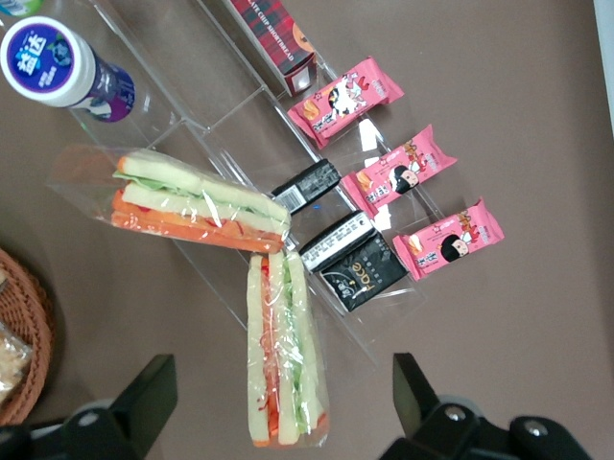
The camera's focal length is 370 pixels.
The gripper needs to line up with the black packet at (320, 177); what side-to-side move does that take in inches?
0.7 inches to the right.
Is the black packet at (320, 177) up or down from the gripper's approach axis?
In the gripper's frame, pointing straight at the black packet at (320, 177) requires the gripper to move up.
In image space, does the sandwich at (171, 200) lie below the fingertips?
No.
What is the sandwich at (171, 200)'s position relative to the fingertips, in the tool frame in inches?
Travel 3.3 inches to the left, 2.4 inches up and 4.0 inches forward.
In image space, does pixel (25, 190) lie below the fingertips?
No.
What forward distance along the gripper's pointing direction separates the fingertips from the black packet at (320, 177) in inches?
Roughly 7.6 inches.
